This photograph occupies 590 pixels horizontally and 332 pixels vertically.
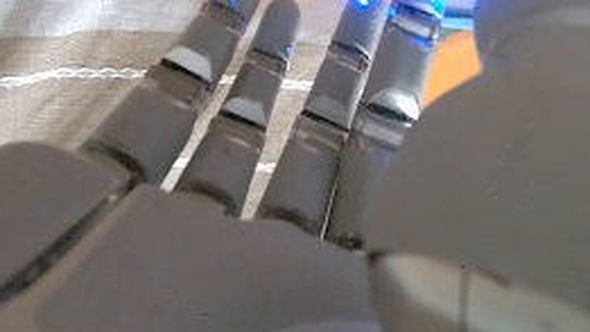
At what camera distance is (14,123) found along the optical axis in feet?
2.176

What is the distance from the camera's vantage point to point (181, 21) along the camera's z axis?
0.639 m

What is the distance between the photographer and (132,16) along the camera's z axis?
638 millimetres

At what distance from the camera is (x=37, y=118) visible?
66.8 centimetres

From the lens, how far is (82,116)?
0.666 meters
